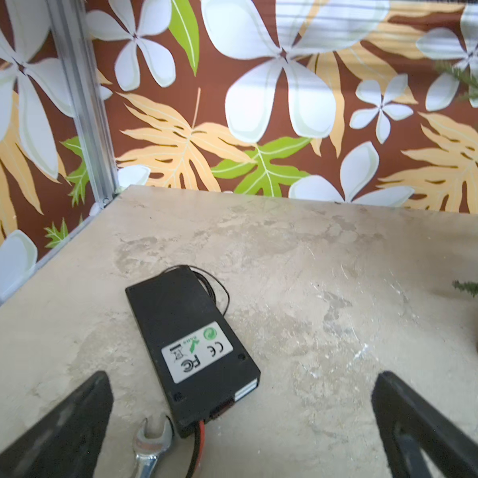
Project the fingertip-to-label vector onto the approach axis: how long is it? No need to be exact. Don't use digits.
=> nine centimetres
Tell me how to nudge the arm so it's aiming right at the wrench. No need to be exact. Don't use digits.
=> six centimetres to the left, then eleven centimetres down
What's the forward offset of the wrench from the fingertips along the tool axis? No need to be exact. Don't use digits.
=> four centimetres
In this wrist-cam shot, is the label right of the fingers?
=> no
